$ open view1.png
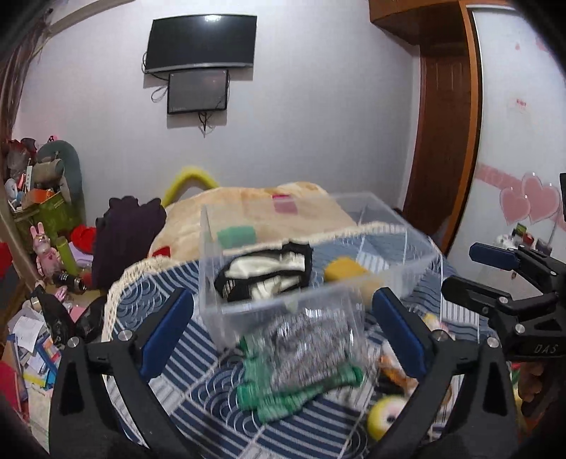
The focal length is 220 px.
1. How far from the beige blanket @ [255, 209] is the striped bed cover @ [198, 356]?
19.4 centimetres
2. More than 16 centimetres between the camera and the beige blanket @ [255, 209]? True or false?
true
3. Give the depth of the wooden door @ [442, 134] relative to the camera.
149.7 centimetres
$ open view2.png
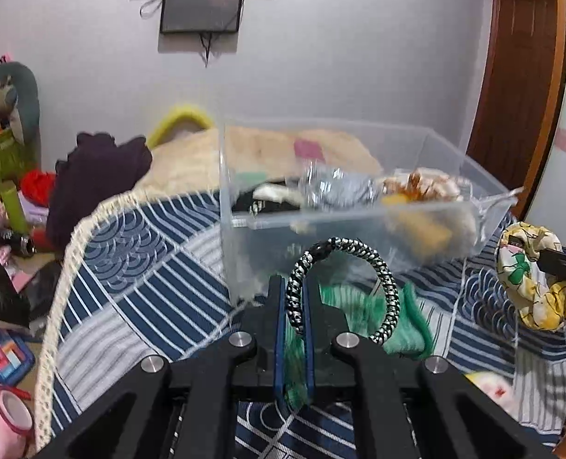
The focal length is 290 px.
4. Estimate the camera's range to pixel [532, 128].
126.9 centimetres
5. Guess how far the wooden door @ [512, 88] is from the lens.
136.0 centimetres
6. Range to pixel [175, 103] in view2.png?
132.0 centimetres
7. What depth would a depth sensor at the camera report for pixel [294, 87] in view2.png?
144.9 centimetres
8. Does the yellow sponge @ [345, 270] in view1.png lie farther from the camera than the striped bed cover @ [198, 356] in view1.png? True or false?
true
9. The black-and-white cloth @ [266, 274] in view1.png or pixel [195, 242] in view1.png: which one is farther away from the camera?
pixel [195, 242] in view1.png
